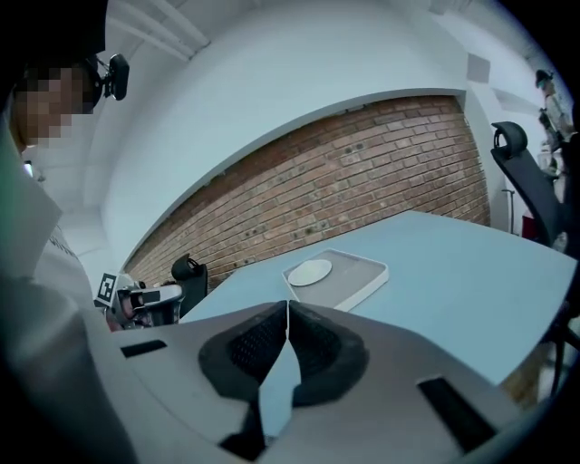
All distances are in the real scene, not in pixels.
Query: How far is the point at <377, 268> from the point at <250, 140>? Roughly is fine.
Result: 82 centimeters
Query: Would the point at <307, 272> be more than 30 centimeters from the camera in this shot?
Result: Yes
Query: Say the depth of the point at <388, 302>. Roughly is fine.
Result: 23 centimeters
Query: The point at <314, 149> vs the point at <377, 268>: how much deeper into the scene is the first? Roughly is fine.
Result: 40 centimeters
Query: Which sits further from the lens, the point at <237, 302> or the point at <250, 140>?
Result: The point at <250, 140>
Query: How far back from the lens is the point at <313, 257>? Roughly is fine.
Result: 57 centimeters
Query: Find the real distance, not the image one, between the point at <388, 302> and the point at <307, 272>. Roughly is fine.
Result: 27 centimeters
